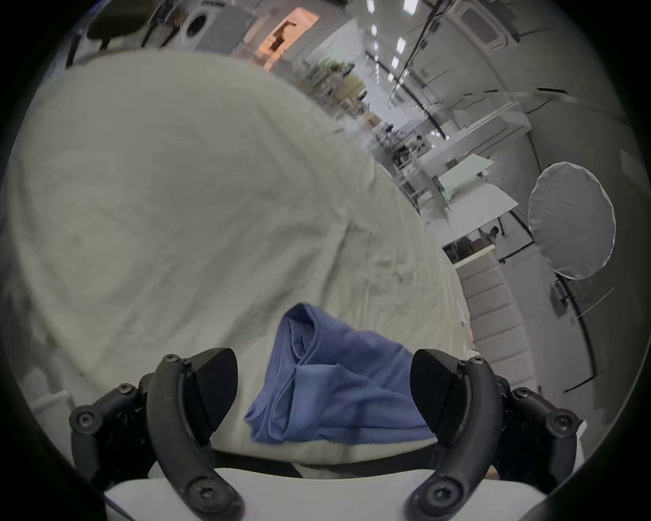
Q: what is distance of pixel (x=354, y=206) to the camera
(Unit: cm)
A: 35.8cm
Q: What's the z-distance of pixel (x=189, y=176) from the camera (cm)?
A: 13.9cm
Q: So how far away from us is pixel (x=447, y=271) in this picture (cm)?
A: 89.9cm
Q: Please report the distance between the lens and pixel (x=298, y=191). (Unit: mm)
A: 248mm
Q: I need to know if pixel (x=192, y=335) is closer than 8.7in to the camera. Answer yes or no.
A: yes
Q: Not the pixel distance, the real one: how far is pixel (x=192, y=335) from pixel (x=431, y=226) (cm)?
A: 393.8cm
